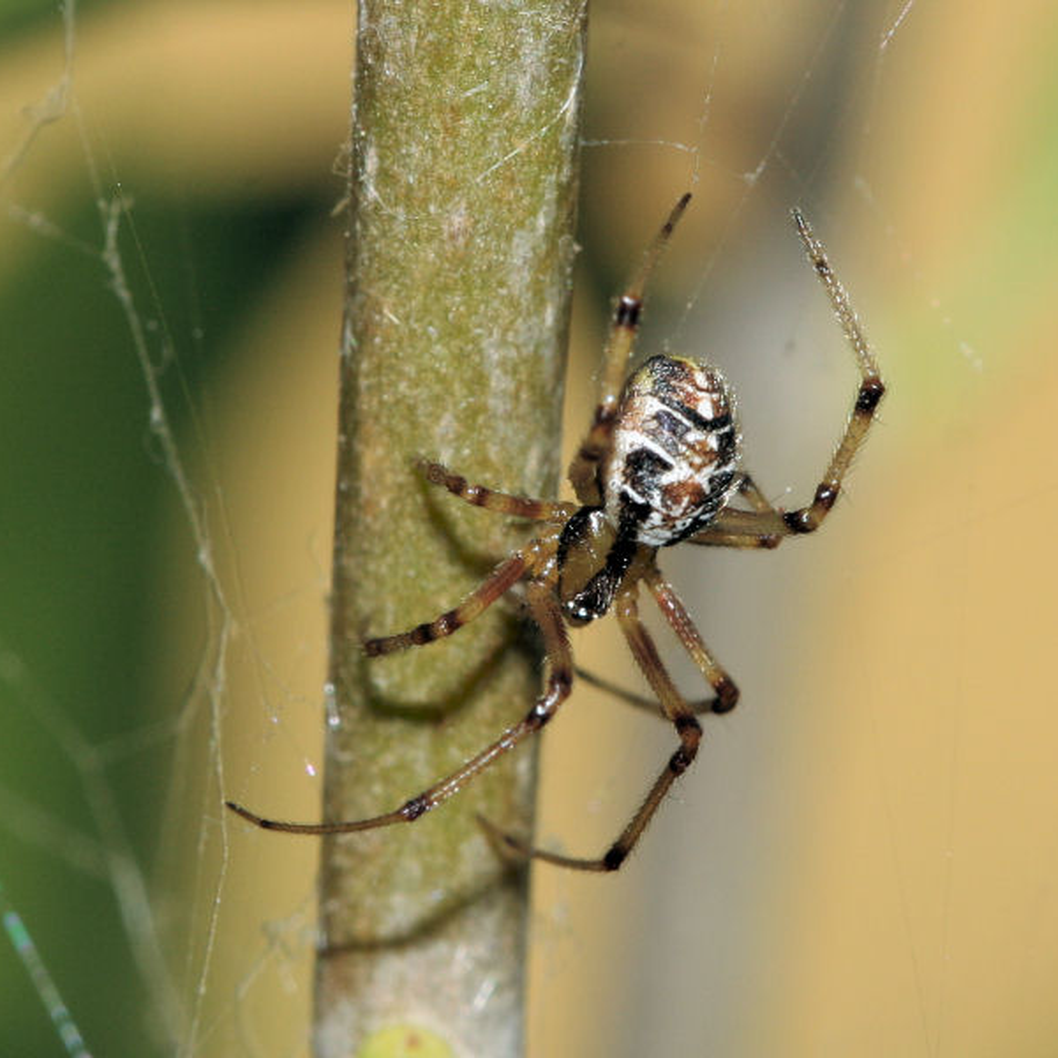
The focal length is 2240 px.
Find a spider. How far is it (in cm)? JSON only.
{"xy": [623, 533], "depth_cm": 3.5}
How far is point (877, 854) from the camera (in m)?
0.042
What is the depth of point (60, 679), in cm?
3.0
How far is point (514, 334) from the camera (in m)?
0.023
